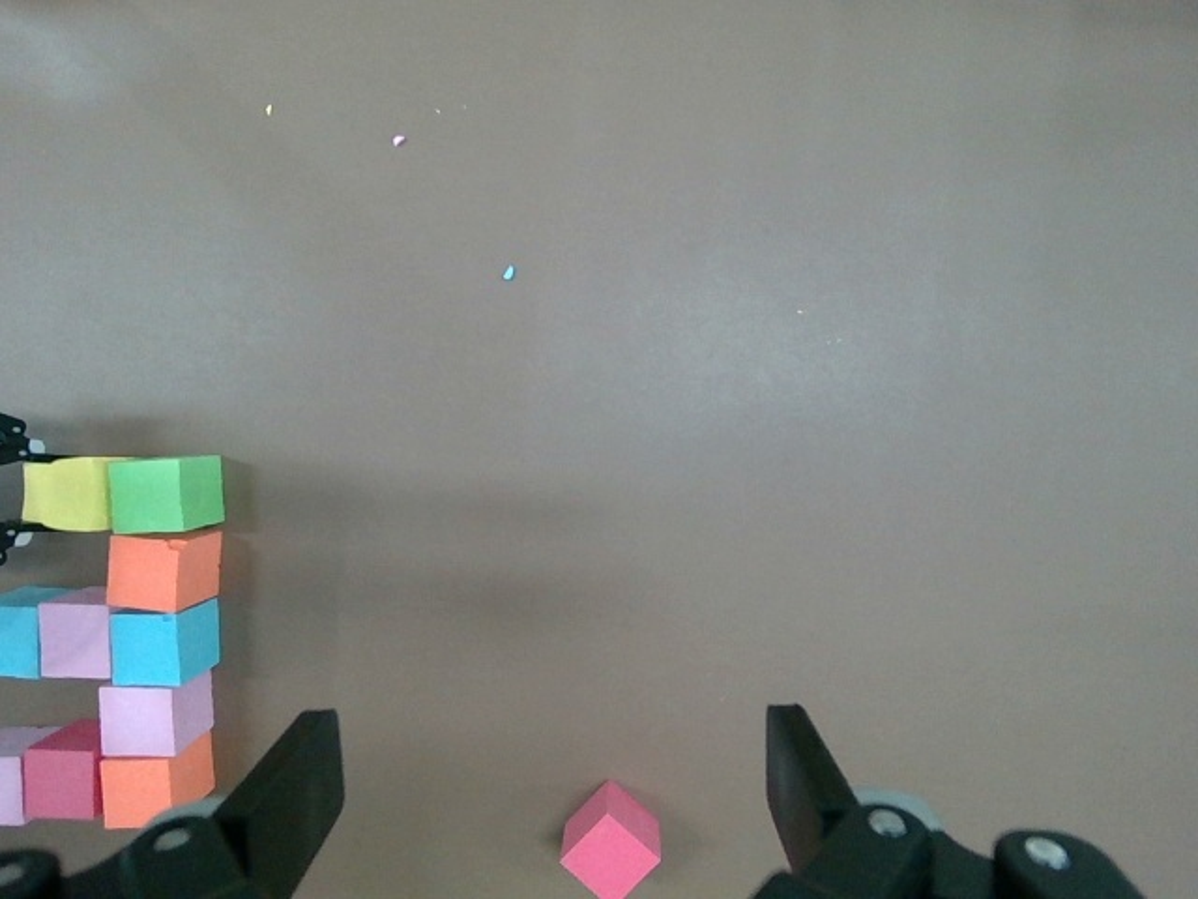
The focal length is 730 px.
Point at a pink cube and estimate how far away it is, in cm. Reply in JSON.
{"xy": [72, 622], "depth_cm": 59.9}
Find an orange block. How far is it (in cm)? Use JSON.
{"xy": [143, 787], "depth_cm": 60.0}
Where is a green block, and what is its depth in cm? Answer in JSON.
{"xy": [160, 495], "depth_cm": 58.2}
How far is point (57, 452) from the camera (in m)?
0.651
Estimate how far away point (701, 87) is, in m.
0.602
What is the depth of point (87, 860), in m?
0.673
